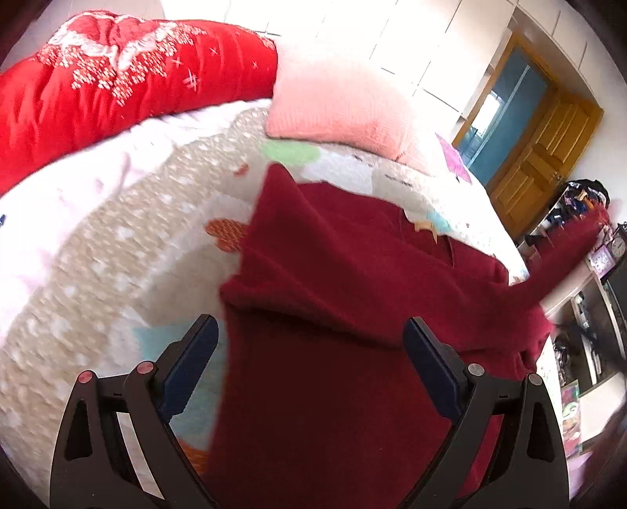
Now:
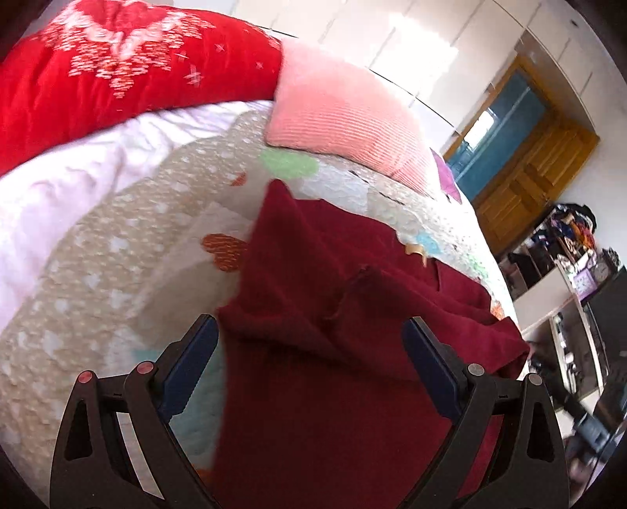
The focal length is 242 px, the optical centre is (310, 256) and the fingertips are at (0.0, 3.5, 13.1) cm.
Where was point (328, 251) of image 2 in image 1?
[332, 230]
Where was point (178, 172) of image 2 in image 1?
[182, 168]
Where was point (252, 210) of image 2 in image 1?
[255, 196]
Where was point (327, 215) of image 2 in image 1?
[331, 196]
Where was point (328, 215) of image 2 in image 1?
[331, 197]
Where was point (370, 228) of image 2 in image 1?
[376, 207]
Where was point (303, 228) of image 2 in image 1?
[306, 210]
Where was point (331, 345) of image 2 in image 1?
[337, 320]
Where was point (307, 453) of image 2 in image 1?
[310, 434]
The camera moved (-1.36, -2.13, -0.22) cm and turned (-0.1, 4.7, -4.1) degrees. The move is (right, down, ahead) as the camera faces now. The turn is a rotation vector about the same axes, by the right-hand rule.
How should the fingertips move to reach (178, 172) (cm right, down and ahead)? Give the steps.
Same point in image 1: (182, 168)
Lens distortion: too large to triangulate
Depth: about 22.8 cm
Right of the camera: about -14.6 cm
Down from the camera: about -9.3 cm
From the fingertips = (right, down, depth) - fingertips = (-14.6, -9.3, 22.8) - (0.0, 3.5, 13.1) = (-14.6, -12.8, 9.7) cm
Is that point where the fingertips would close? no
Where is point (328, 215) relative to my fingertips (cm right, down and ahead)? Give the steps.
Same point in image 1: (331, 197)
Lens distortion: too large to triangulate
Depth: about 26.5 cm
Right of the camera = (x - centre x) * depth / focal length = (328 - 310) * 26.5 / 242 = 2.0 cm
Down from the camera = (y - centre y) * depth / focal length = (215 - 256) * 26.5 / 242 = -4.5 cm
From the fingertips = (right, down, depth) - fingertips = (2.0, -4.5, 26.5) - (0.0, 3.5, 13.1) = (2.0, -8.0, 13.4) cm
Is that point where the fingertips would close? no
